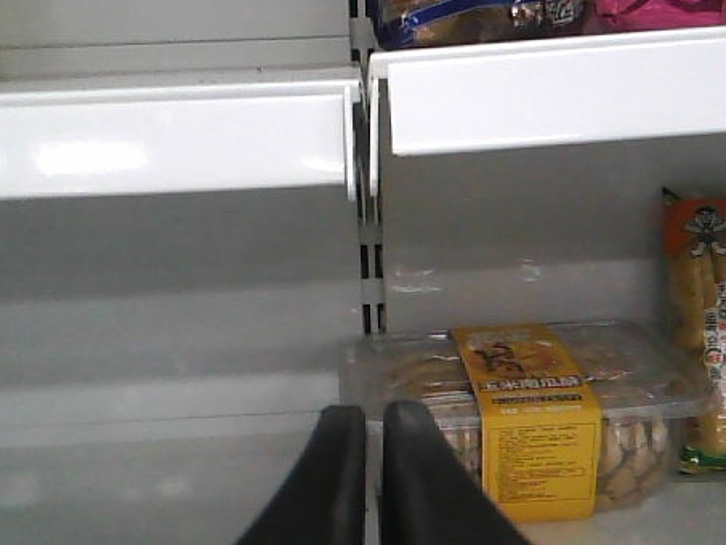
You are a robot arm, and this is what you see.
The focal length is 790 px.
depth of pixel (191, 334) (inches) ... 25.5
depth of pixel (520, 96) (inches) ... 9.5
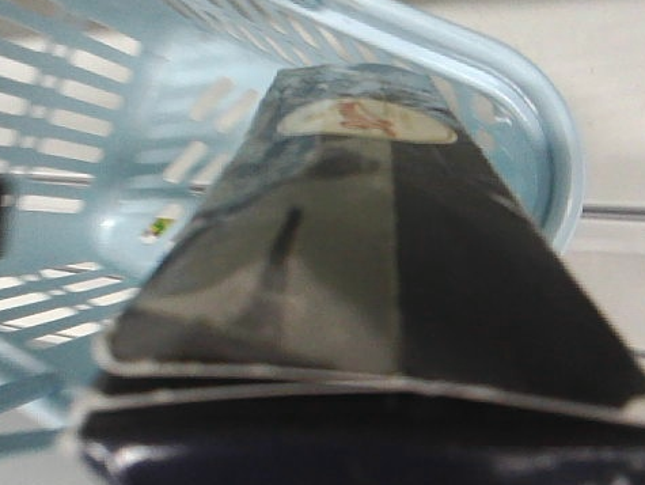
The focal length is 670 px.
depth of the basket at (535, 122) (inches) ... 8.7
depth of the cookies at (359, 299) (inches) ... 2.8
